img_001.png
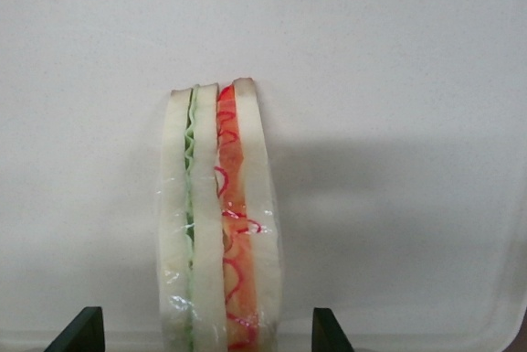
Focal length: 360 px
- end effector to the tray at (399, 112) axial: 2.1 in.
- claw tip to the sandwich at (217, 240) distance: 1.7 in.
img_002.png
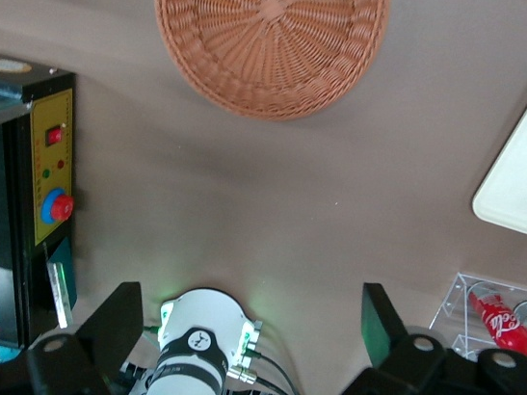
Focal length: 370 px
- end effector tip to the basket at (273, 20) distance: 17.0 in.
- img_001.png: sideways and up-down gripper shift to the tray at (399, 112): 4.1 in right, 3.7 in up.
